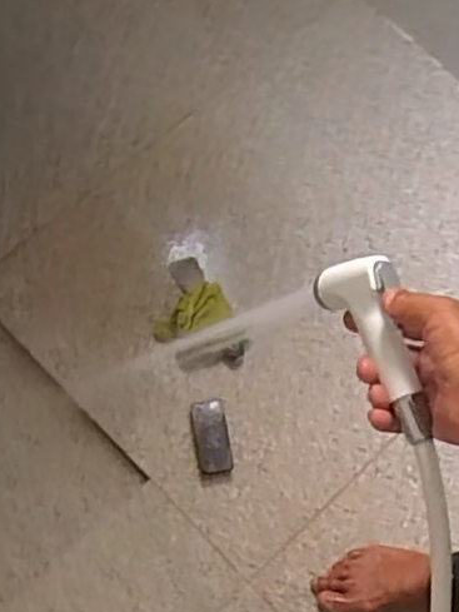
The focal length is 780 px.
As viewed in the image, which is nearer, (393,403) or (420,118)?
(393,403)

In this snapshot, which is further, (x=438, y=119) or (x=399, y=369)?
(x=438, y=119)

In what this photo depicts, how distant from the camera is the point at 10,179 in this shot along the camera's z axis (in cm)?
126.1

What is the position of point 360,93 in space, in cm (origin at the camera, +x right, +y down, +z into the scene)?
(21.7, -34.4, 137.8)

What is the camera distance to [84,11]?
4.692ft

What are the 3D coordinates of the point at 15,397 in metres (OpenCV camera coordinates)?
(-0.315, 0.135, 1.133)

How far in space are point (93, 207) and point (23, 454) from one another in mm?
409

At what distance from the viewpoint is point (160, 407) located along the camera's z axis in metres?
1.123

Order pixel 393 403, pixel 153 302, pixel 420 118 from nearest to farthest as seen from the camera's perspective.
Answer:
pixel 393 403 → pixel 153 302 → pixel 420 118

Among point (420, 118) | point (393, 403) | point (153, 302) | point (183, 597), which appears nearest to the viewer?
point (393, 403)

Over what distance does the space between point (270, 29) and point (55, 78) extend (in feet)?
1.252

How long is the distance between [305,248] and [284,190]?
0.325ft

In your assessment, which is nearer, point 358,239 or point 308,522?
point 308,522

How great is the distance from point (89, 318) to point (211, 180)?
0.983ft

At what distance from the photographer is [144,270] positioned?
122.2 cm

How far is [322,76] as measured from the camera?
1385 millimetres

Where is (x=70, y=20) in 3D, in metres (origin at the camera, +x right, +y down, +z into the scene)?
(-0.272, -0.476, 1.422)

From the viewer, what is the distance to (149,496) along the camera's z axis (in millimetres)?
1067

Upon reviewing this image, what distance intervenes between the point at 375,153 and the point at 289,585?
711mm

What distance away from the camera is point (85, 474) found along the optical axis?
108.8cm

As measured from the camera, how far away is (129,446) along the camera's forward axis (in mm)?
1098

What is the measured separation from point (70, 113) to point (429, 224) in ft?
2.001

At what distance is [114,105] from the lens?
1.351 metres
